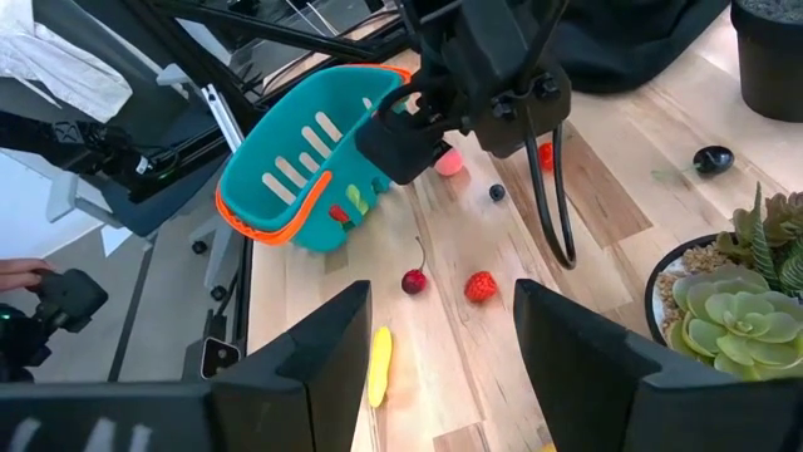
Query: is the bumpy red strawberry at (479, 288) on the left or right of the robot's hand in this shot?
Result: right
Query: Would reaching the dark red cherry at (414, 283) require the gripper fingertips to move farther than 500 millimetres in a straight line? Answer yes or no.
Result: No
